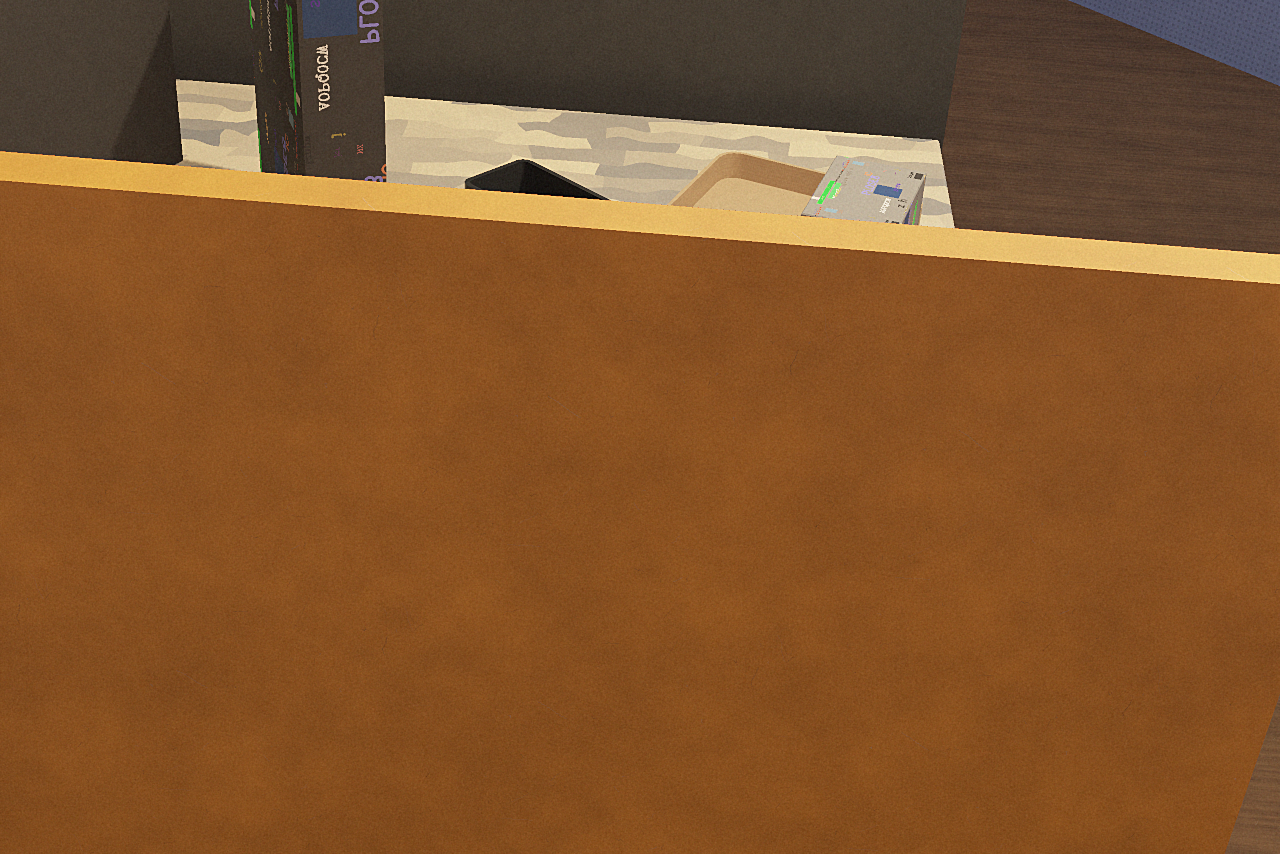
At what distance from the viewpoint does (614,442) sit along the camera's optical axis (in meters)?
0.602

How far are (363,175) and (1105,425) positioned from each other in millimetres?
771

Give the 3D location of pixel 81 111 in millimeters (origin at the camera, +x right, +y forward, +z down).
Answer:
(-374, 1194, -211)

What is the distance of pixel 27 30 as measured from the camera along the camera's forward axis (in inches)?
44.42

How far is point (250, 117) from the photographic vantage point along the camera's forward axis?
156.3 cm

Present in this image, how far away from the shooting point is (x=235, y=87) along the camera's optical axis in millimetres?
1613

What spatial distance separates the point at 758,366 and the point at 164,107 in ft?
2.658

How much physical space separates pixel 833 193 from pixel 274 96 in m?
0.437

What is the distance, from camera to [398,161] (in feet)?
4.946

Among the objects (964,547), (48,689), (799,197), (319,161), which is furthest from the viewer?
(799,197)

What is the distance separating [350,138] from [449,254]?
2.284ft

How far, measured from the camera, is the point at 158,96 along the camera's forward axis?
125.9 cm

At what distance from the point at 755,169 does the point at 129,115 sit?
52.2cm

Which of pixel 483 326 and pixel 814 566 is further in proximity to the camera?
pixel 814 566

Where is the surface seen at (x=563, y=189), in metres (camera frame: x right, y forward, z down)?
(-0.060, 1.394, -0.185)

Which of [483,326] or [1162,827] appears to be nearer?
[483,326]

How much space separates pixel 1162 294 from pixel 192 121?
1156 mm

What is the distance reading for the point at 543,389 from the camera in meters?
0.592

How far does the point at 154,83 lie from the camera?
1.251 m

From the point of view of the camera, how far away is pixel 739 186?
1499 millimetres

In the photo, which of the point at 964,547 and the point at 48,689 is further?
the point at 48,689

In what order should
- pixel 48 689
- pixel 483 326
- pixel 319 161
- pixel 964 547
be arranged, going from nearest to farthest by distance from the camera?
1. pixel 483 326
2. pixel 964 547
3. pixel 48 689
4. pixel 319 161

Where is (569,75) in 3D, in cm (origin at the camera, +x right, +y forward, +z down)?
(-6.5, 164.1, -32.3)
